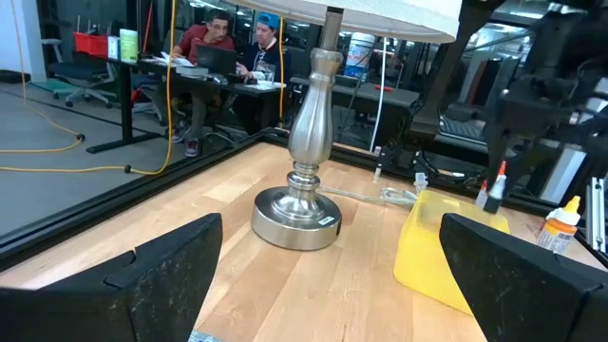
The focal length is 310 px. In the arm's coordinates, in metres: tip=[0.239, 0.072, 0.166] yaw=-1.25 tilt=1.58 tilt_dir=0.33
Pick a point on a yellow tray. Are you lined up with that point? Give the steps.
Yellow tray: at (423, 274)
Where the gripper would land if it went straight down: below the picture
Offset right in the picture ~ 0.158 m
Offset up in the picture ~ 0.208 m
Picture right, in the arm's axes = (cos(yaw), sin(yaw)) = (cos(-1.25), sin(-1.25)) = (0.315, -0.949)
Picture up, in the arm's axes = (-sin(yaw), cos(yaw)) = (0.949, 0.315)
Move = offset right * picture right + offset up * picture up = 0.158 * (0.315, -0.949) + 0.208 * (0.949, 0.315) = (0.247, -0.084) m
New position = tip + move = (0.239, 0.072) + (0.247, -0.084) = (0.486, -0.012) m
Length of the move = sqrt(0.247**2 + (-0.084)**2) = 0.261 m
Lined up (within 0.02 m)? 0.261 >= 0.02, so no
